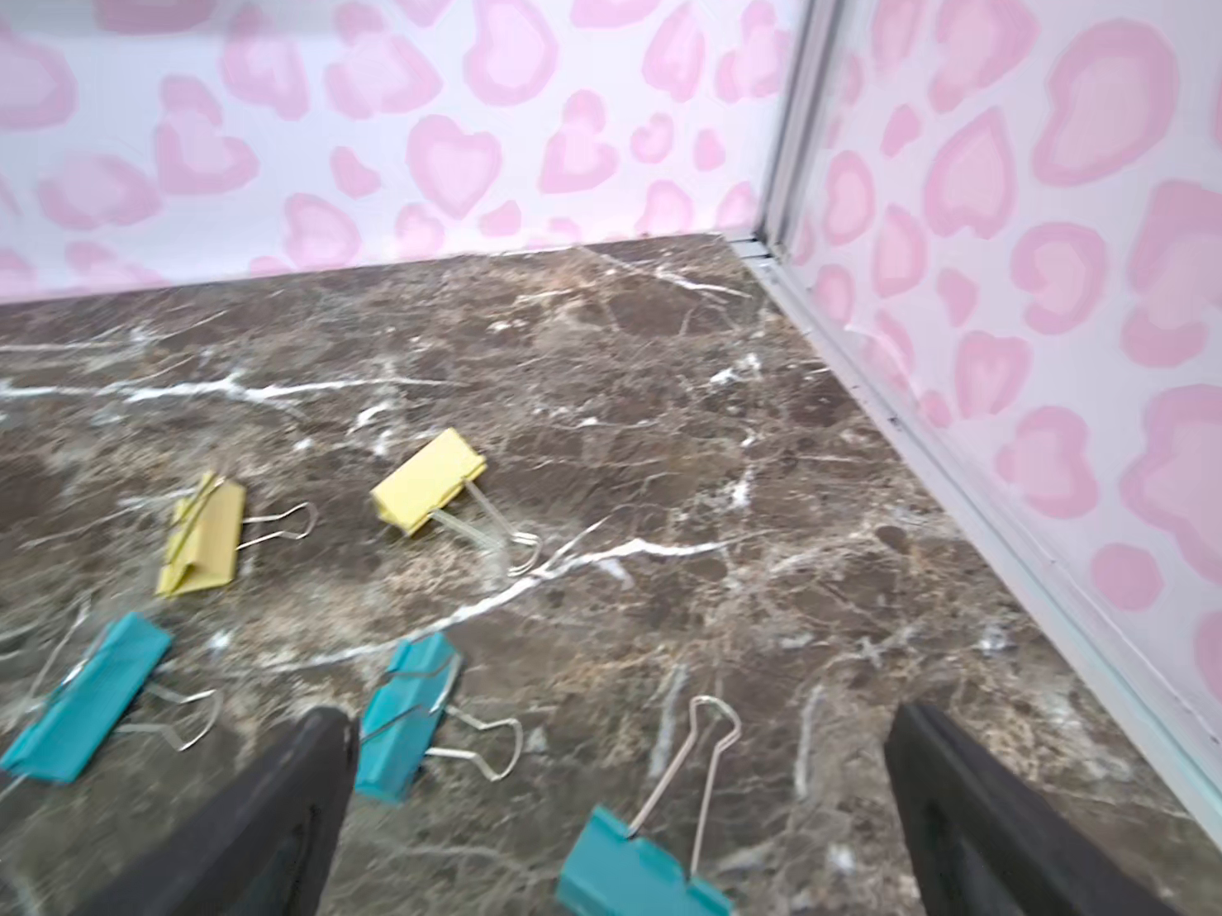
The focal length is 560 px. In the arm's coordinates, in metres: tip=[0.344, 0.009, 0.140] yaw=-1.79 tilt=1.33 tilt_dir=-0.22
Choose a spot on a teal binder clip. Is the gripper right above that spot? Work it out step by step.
Teal binder clip: at (622, 876)
Where the gripper would land: (610, 903)
Error right in the picture ≈ 0.004 m
Error up in the picture ≈ 0.007 m
Picture right, in the arm's axes = (cos(yaw), sin(yaw)) = (cos(-1.79), sin(-1.79)) = (-0.217, -0.976)
Picture up, in the arm's axes = (-sin(yaw), cos(yaw)) = (0.976, -0.217)
Move = error right × picture right + error up × picture up = 0.004 × (-0.217, -0.976) + 0.007 × (0.976, -0.217) = (0.006, -0.005) m
Goal = tip + move = (0.344, 0.009) + (0.006, -0.005) = (0.350, 0.004) m
Length of the move = √(0.006² + (-0.005)²) = 0.008 m
Lined up (within 0.02 m)? 0.008 < 0.02, so yes
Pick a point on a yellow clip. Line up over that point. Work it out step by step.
Yellow clip: at (430, 480)
Where the gripper would land: (610, 903)
Error right in the picture ≈ -0.092 m
Error up in the picture ≈ 0.154 m
Picture right, in the arm's axes = (cos(yaw), sin(yaw)) = (cos(-1.79), sin(-1.79)) = (-0.217, -0.976)
Picture up, in the arm's axes = (-sin(yaw), cos(yaw)) = (0.976, -0.217)
Move = error right × picture right + error up × picture up = -0.092 × (-0.217, -0.976) + 0.154 × (0.976, -0.217) = (0.170, 0.056) m
Goal = tip + move = (0.344, 0.009) + (0.170, 0.056) = (0.514, 0.065) m
Length of the move = √(0.170² + 0.056²) = 0.179 m
Lined up to begin with (within 0.02 m)? 0.179 ≥ 0.02, so no
